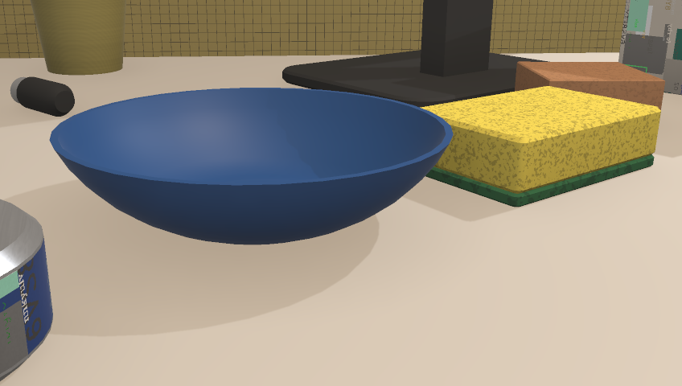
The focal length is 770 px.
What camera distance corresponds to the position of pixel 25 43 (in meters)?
0.973

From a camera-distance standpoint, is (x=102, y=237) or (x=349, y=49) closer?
(x=102, y=237)

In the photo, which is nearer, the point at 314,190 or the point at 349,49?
the point at 314,190

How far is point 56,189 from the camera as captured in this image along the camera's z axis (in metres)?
0.356

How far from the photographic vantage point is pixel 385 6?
1028mm

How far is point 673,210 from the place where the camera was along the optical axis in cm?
34.1

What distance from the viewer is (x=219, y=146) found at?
14.85 inches

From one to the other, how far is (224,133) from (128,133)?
0.163 ft

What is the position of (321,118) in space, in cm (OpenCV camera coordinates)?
(-1.0, -3.7, 38.5)

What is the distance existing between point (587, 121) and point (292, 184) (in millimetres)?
181

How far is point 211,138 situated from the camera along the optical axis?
37.8 centimetres

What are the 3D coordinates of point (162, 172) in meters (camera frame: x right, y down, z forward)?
(-0.082, -0.009, 0.352)

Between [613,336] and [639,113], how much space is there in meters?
0.187

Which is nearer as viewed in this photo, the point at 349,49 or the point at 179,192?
the point at 179,192

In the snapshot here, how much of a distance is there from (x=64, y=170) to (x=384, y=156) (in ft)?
0.532

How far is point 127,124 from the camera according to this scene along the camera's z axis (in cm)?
35.5

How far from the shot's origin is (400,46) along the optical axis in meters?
1.048
